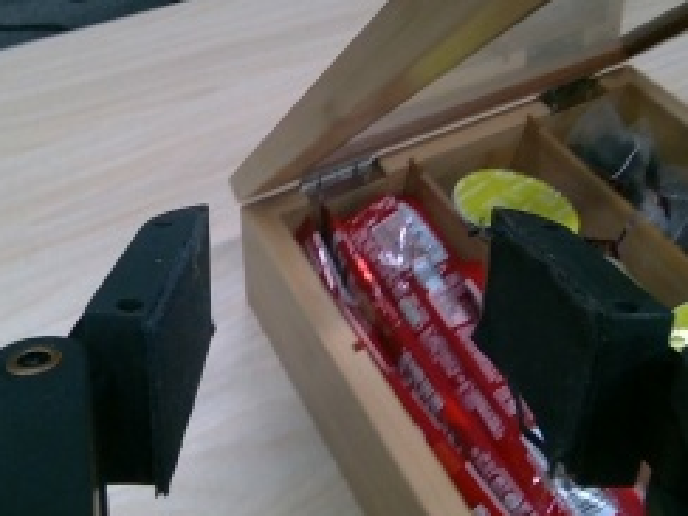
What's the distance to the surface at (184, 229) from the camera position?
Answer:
3.6 in
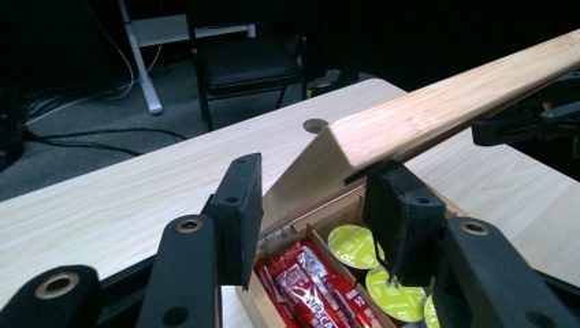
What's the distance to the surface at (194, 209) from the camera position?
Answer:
15.5 in
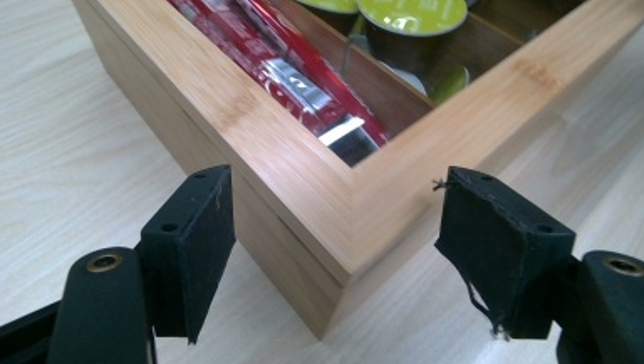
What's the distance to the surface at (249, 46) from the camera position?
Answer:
6.7 in
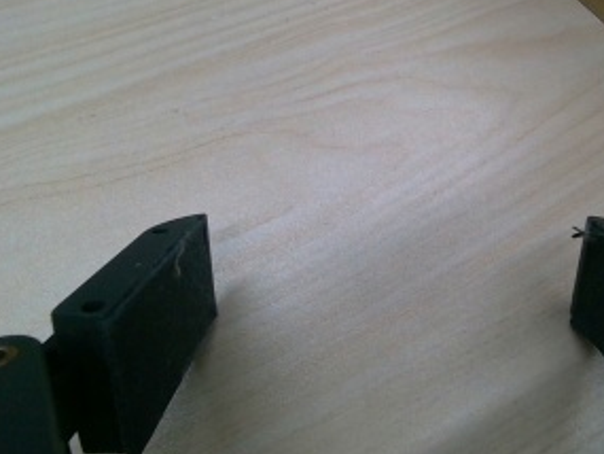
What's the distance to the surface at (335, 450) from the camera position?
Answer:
3.5 in
